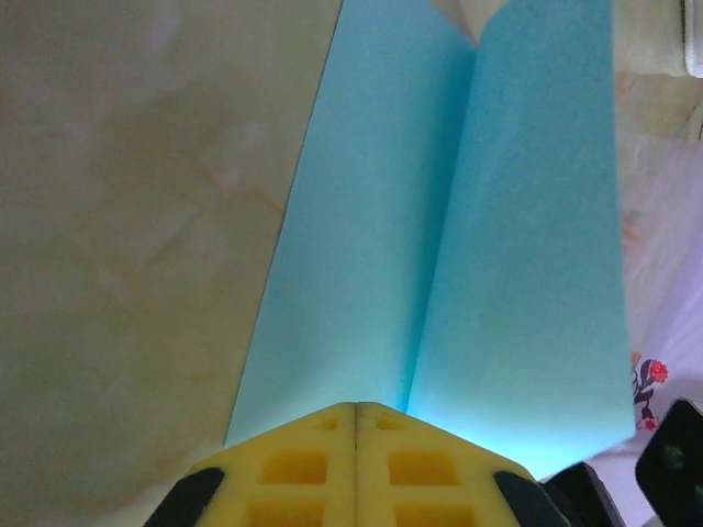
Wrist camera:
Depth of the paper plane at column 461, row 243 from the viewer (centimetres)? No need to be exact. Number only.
10
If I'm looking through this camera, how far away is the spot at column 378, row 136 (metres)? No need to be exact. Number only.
0.09
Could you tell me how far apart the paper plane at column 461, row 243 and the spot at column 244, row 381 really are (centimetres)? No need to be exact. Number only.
6
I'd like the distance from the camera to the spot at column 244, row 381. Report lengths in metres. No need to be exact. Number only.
0.09
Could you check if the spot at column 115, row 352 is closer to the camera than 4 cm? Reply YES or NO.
NO
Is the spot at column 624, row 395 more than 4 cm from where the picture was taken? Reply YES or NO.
YES
